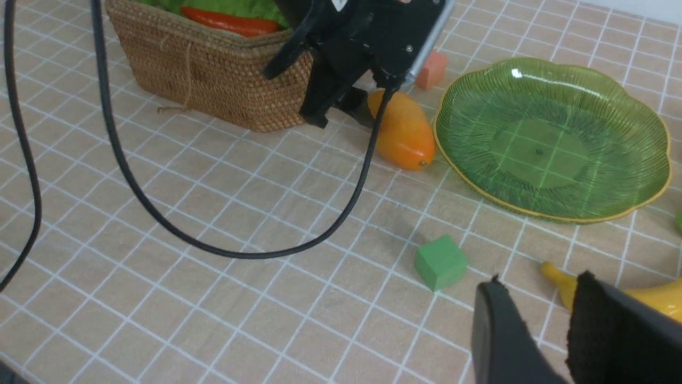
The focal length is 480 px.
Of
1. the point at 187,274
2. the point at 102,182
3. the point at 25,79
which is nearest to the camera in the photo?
the point at 187,274

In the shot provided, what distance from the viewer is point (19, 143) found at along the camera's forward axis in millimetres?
595

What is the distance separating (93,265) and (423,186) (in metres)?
0.352

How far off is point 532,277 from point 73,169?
20.45 inches

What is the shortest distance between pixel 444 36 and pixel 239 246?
43.8 cm

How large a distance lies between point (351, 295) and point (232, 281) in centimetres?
11.7

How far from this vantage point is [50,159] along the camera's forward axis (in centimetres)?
57.7

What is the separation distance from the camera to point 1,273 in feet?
1.587

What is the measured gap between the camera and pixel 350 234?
1.648 ft

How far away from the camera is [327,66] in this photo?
1.362 ft

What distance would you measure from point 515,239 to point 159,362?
35.8 centimetres

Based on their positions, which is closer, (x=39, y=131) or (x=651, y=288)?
(x=651, y=288)

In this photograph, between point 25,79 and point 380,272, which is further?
point 25,79

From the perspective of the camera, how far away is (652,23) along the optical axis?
71.6cm

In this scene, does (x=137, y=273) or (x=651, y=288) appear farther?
(x=137, y=273)

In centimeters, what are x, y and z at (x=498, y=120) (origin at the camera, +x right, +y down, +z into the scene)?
(18.1, -9.9, 59.7)

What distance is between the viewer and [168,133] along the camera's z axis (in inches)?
23.59

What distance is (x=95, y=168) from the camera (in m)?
0.567

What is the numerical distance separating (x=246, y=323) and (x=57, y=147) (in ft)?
1.136

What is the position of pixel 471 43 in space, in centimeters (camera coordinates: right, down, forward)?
(17.2, -22.7, 70.0)

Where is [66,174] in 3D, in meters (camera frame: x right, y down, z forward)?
(-0.329, -0.030, 0.562)

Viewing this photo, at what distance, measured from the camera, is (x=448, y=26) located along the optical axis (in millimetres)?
726

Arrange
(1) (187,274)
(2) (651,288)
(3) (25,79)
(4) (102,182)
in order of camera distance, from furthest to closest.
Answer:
1. (3) (25,79)
2. (4) (102,182)
3. (1) (187,274)
4. (2) (651,288)
